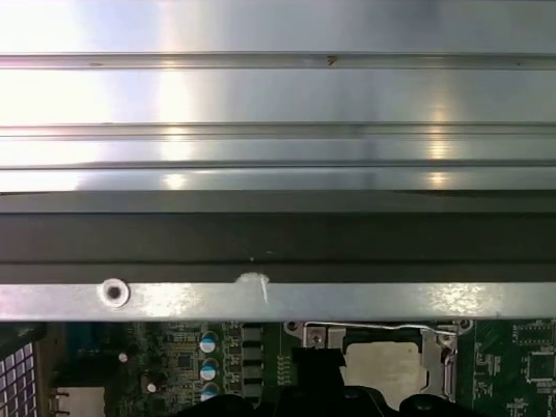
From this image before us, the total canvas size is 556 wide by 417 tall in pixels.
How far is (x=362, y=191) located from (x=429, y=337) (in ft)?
0.298

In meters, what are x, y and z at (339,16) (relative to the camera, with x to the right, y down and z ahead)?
(0.036, -0.112, 0.237)

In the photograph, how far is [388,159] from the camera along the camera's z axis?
0.248m

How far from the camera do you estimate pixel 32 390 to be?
7.36 inches

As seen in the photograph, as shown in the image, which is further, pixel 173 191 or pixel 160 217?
pixel 173 191

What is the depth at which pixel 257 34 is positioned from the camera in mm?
237

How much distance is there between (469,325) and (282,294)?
19.4cm

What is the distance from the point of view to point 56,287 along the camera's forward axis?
70 mm

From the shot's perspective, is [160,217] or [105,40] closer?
[160,217]

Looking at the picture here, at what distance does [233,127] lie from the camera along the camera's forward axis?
0.246 m

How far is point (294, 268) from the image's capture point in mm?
69

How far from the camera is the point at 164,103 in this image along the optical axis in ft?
0.791

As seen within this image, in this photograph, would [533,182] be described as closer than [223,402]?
No

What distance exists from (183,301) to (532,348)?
0.231 metres

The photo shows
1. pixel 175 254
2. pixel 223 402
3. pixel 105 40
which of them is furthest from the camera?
pixel 105 40

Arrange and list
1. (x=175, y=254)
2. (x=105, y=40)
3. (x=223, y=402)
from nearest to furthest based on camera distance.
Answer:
1. (x=175, y=254)
2. (x=223, y=402)
3. (x=105, y=40)

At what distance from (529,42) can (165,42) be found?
0.700 ft

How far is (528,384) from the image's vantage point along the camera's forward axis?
8.88 inches

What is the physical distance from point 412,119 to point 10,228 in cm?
22.2

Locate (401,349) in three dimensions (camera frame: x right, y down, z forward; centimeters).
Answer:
(6.6, 7.5, 21.7)

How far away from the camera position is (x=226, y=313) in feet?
0.230

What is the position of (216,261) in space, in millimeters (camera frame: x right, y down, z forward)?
(-10, 9, 69)
